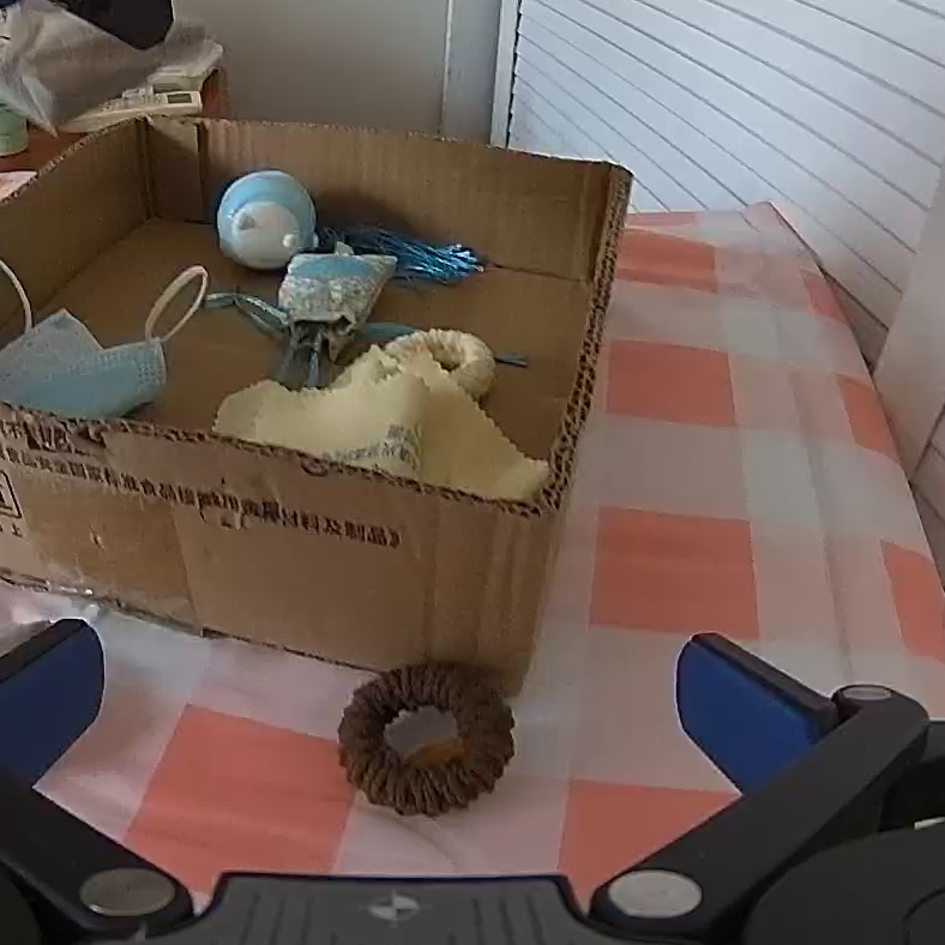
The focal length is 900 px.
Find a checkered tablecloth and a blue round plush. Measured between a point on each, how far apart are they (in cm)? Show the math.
Checkered tablecloth: pixel (712, 565), depth ≈ 29.1 cm
Blue round plush: pixel (263, 217), depth ≈ 39.5 cm
Difference in the image plane ≈ 22.0 cm
Depth difference = 39.5 − 29.1 = 10.4 cm
Straight-line distance = √(difference in the image plane² + depth difference²) = √(22.0² + 10.4²) = 24.3 cm
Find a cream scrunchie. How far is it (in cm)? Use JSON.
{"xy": [455, 361], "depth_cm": 34.3}
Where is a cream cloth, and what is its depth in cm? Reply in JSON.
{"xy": [389, 433], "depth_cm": 28.8}
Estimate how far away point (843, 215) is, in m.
0.467
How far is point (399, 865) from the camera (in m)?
0.211
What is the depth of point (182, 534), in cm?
23.9
